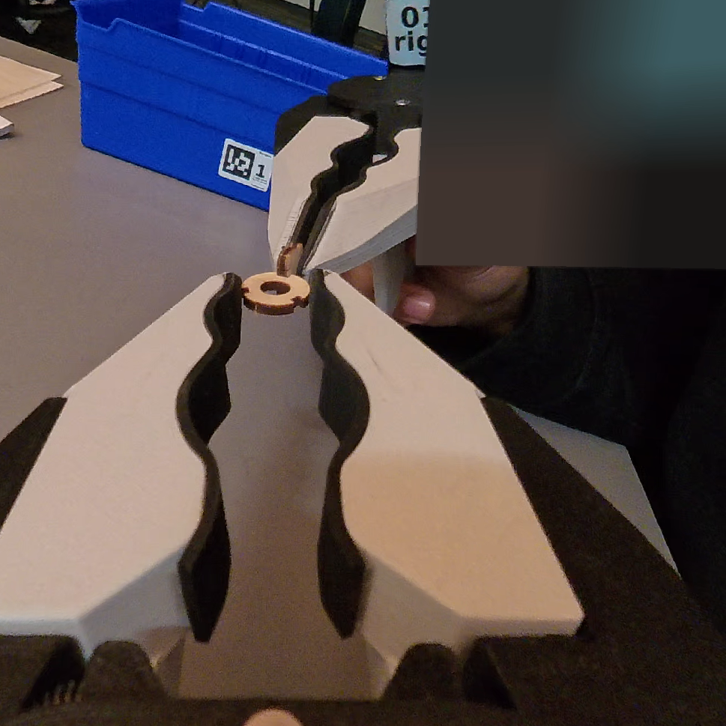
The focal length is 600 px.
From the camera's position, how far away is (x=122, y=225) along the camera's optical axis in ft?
1.231

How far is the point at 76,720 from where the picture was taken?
0.050 m

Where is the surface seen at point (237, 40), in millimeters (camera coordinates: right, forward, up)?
(-126, 566, 316)

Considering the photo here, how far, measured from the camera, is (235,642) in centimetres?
19.8

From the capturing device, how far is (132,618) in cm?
6.4

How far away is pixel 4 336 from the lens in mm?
262

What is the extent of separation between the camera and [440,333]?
1.126 ft

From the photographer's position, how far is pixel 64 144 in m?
0.440

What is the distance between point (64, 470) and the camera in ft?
0.253

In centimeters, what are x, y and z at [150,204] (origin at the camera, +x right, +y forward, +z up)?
(-15.5, 41.2, 11.5)

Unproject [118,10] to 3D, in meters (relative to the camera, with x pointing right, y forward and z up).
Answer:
(-0.196, 0.444, 0.279)

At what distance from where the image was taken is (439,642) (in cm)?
6.8
